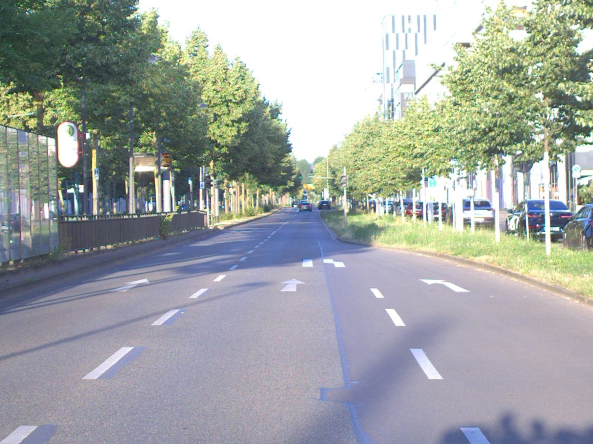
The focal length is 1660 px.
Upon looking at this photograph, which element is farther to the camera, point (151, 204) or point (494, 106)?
point (151, 204)

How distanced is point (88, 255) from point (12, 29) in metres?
11.4

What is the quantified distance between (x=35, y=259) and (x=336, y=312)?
38.3 feet

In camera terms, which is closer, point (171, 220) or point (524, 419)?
point (524, 419)

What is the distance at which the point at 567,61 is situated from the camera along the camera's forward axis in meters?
37.9

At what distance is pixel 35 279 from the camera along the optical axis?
28.3m

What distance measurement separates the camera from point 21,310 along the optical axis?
74.0 ft

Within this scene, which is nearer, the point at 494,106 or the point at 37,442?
the point at 37,442

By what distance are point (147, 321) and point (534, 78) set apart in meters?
20.4

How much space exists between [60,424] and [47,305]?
492 inches

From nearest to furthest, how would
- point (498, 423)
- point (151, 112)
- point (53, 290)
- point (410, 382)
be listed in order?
point (498, 423) < point (410, 382) < point (53, 290) < point (151, 112)

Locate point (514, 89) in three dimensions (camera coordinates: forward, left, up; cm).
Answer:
(3946, -518, 313)

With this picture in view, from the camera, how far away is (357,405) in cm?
1251

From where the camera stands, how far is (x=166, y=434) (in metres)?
10.9

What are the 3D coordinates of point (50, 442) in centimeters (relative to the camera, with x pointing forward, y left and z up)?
(1044, 156, -138)

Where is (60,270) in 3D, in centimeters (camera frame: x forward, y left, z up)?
(3232, 462, -93)

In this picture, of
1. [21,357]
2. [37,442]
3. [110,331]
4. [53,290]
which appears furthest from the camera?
[53,290]

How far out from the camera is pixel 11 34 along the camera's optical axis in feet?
91.1

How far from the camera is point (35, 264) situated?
31398mm

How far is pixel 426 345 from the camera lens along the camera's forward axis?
17.7m

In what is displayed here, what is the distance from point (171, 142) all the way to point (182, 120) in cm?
1130

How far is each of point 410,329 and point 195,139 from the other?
169 feet

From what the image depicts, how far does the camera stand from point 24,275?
29959 mm
